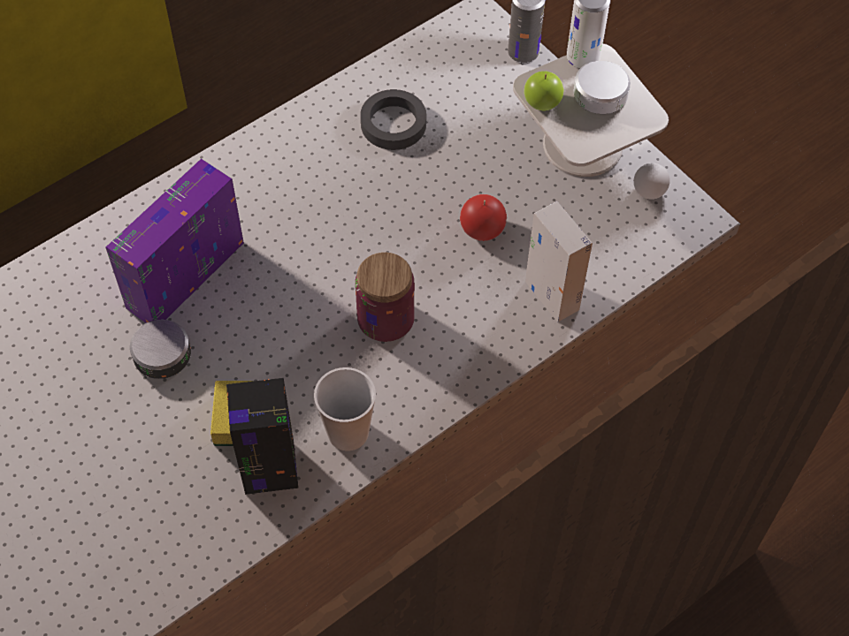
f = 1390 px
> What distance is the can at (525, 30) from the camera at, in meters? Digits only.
2.27
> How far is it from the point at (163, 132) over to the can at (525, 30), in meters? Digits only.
1.33
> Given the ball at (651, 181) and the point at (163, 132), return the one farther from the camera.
point at (163, 132)
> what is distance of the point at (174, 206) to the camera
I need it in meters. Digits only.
1.98
